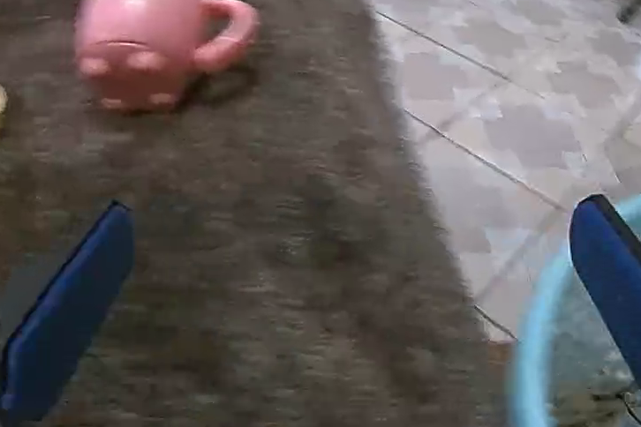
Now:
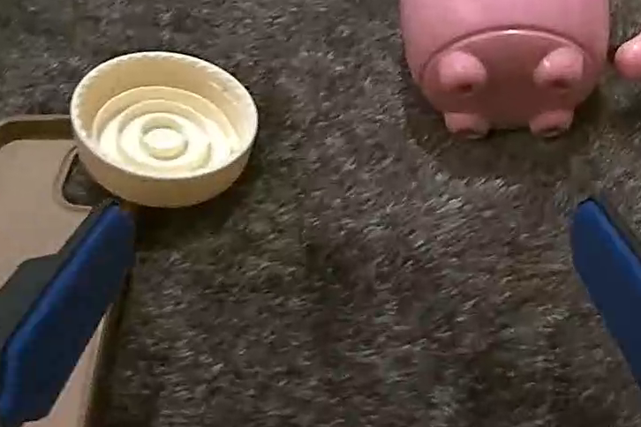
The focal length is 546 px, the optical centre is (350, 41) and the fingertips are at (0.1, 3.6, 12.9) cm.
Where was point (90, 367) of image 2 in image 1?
out of view
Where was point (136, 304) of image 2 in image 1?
out of view
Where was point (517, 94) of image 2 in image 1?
[127, 82]
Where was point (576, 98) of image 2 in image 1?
[171, 85]
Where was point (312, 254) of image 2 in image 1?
[17, 170]
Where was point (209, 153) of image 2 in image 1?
out of view
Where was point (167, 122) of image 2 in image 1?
out of view
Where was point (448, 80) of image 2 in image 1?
[88, 74]
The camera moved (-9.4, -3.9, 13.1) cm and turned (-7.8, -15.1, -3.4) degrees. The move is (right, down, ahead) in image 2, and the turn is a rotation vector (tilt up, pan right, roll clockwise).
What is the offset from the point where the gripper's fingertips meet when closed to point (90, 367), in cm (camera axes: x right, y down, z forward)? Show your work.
Match in image 1: out of view, so can't triangulate
Estimated depth ~ 11.2 cm
Right of the camera ~ -6.8 cm
Down from the camera ~ 8.5 cm
From the fingertips = (right, down, depth) - fingertips = (-6.8, 8.5, 11.2) - (0.1, 3.6, 12.9) = (-6.9, 4.9, -1.7) cm
If I closed now, would that point be between the fingertips? no
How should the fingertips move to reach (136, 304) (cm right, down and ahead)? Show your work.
Match in image 1: out of view, so can't triangulate
Estimated depth ~ 13.4 cm
Right of the camera ~ -6.1 cm
Down from the camera ~ 7.5 cm
From the fingertips = (right, down, depth) - fingertips = (-6.1, 7.5, 13.4) - (0.1, 3.6, 12.9) = (-6.2, 3.9, 0.5) cm
If I closed now, would that point be between the fingertips? no
